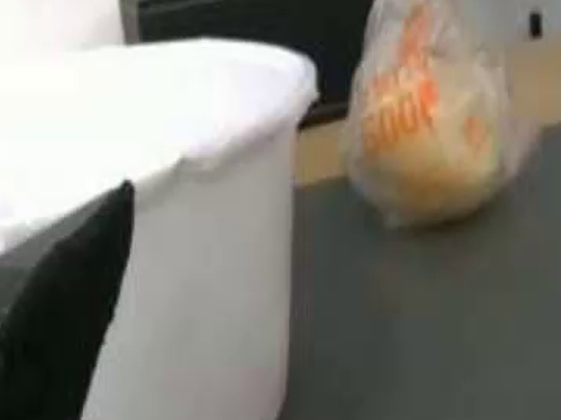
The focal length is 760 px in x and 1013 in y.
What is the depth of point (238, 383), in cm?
22.7
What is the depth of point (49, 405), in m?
0.100
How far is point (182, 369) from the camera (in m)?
0.204
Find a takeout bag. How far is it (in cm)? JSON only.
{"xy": [435, 138], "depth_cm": 35.9}
